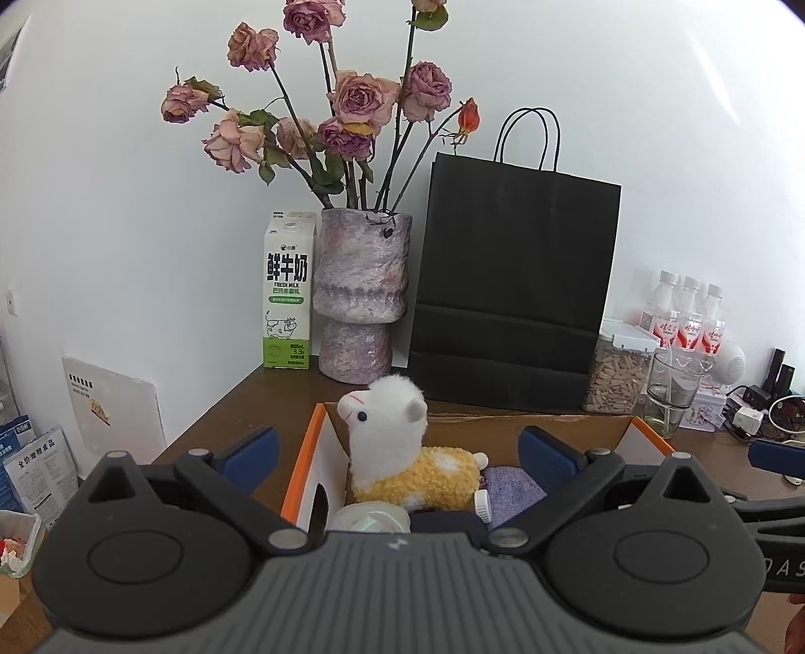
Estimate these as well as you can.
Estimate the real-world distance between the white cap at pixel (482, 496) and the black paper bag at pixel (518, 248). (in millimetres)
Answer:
Somewhere around 309 millimetres.
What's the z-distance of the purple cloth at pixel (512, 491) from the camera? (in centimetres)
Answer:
It's 31.5 centimetres away.
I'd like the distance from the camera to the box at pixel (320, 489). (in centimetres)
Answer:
Roughly 25.1 centimetres from the viewpoint.
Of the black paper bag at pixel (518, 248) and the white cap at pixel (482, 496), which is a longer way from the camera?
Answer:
Looks like the black paper bag.
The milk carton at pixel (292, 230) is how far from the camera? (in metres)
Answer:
0.499 metres, roughly.
